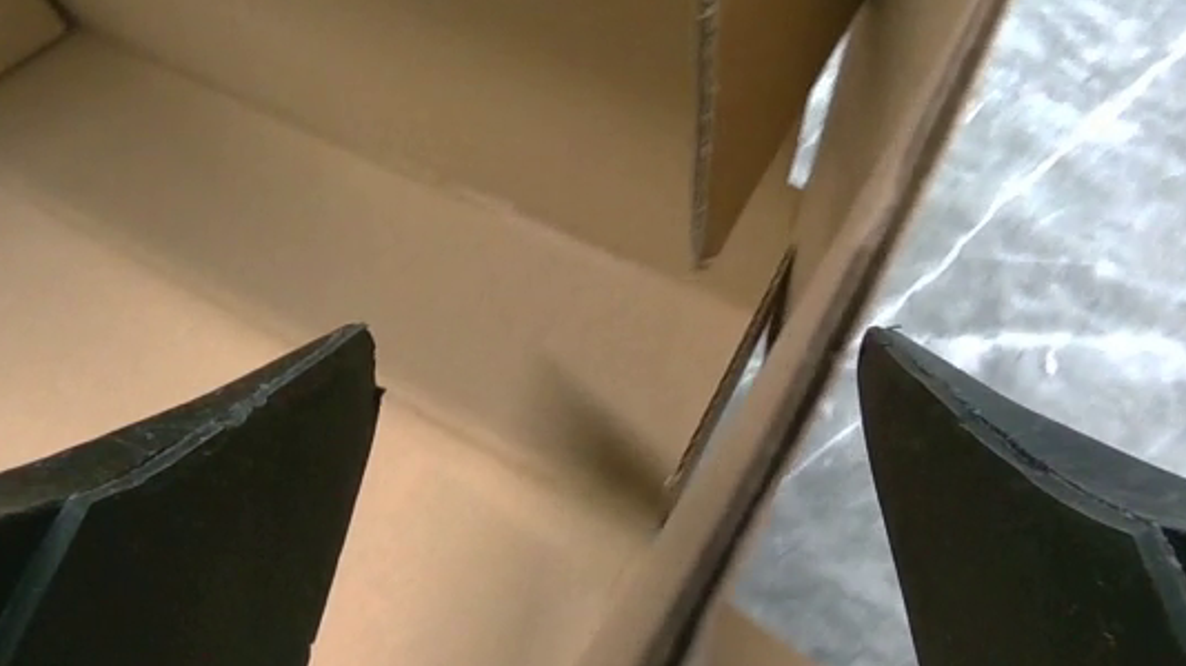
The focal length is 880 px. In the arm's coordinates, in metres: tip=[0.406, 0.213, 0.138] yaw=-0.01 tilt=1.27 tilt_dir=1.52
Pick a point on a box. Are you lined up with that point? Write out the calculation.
Box: at (418, 23)
Spot straight below the gripper: (579, 451)
Gap right in the image ≈ -0.045 m
Gap up in the image ≈ 0.084 m
Image right, in the arm's axes = (cos(yaw), sin(yaw)) = (cos(-0.01), sin(-0.01)) = (1.000, -0.010)
Image up, in the arm's axes = (-sin(yaw), cos(yaw)) = (0.010, 1.000)
Move = gap right × image right + gap up × image up = -0.045 × (1.000, -0.010) + 0.084 × (0.010, 1.000) = (-0.044, 0.084) m
Target = tip + move = (0.406, 0.213) + (-0.044, 0.084) = (0.362, 0.297) m
Length of the move = √((-0.044)² + 0.084²) = 0.095 m
Lined up (within 0.02 m)? 0.095 ≥ 0.02, so no
